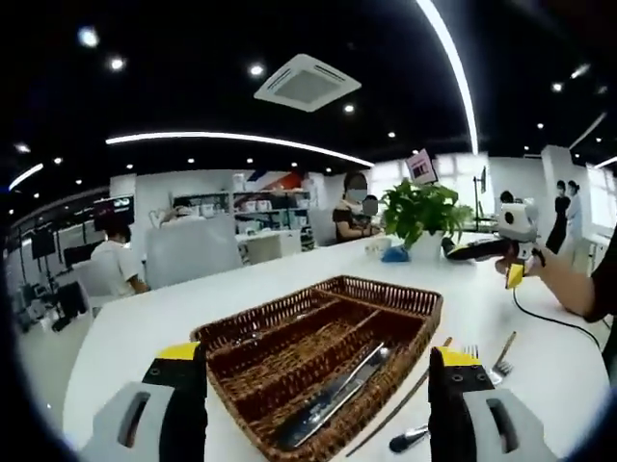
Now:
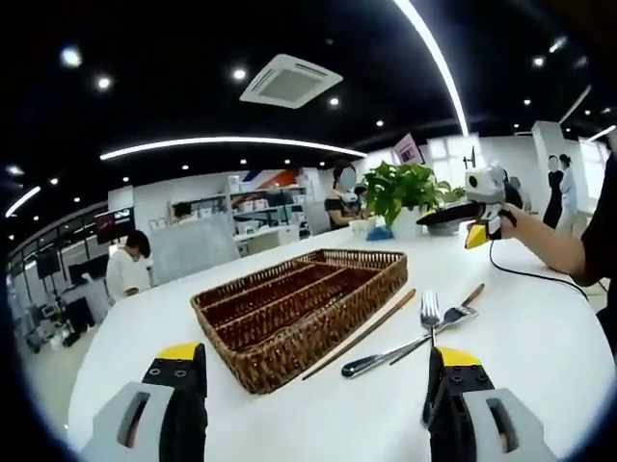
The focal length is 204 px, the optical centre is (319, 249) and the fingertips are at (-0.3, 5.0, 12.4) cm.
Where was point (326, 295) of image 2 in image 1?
[358, 343]
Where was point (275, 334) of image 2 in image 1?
[303, 394]
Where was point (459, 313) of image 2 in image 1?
[500, 372]
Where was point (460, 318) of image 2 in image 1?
[501, 377]
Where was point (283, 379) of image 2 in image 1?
[324, 458]
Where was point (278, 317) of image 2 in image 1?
[307, 377]
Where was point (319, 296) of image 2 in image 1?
[351, 346]
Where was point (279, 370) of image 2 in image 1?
[321, 450]
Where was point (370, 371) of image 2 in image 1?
[418, 444]
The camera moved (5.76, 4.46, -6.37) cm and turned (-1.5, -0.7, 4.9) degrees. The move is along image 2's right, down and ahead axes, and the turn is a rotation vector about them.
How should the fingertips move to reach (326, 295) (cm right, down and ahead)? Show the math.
Same point in image 1: (358, 343)
Lens distortion: too large to triangulate
Depth by eye ≈ 32.7 cm
Right of the camera = (x − centre x) × depth ÷ focal length = (326 − 319) × 32.7 ÷ 204 = 1.1 cm
Down from the camera = (y − centre y) × depth ÷ focal length = (295 − 249) × 32.7 ÷ 204 = 7.4 cm
From the fingertips = (right, down, depth) − fingertips = (1.1, 7.4, 32.7) − (-0.3, 5.0, 12.4) = (1.4, 2.4, 20.3) cm
Is that point where the fingertips would close? no
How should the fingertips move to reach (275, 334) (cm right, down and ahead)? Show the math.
Same point in image 1: (303, 394)
Lens distortion: too large to triangulate
Depth by eye ≈ 25.7 cm
Right of the camera ≈ -6.1 cm
Down from the camera ≈ 11.6 cm
From the fingertips = (right, down, depth) − fingertips = (-6.1, 11.6, 25.7) − (-0.3, 5.0, 12.4) = (-5.8, 6.6, 13.3) cm
Is that point where the fingertips would close? no
